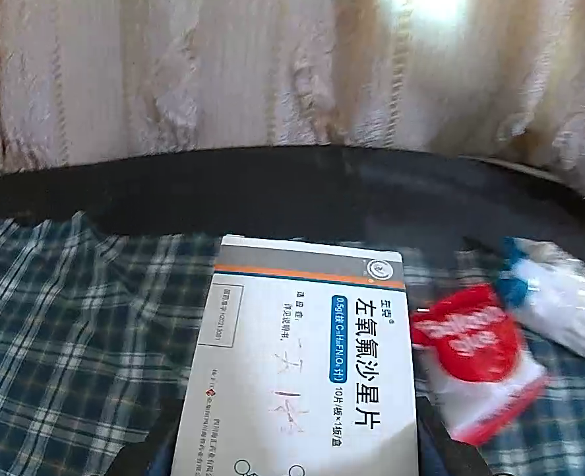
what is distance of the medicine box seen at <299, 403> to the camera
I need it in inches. 3.9 in.
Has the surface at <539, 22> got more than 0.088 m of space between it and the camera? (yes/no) Yes.
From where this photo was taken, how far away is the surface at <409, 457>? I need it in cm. 9.0 cm.
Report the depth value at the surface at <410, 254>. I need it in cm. 25.1 cm.
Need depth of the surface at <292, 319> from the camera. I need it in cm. 11.7 cm.
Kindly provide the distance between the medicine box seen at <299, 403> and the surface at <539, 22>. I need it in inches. 9.4 in.
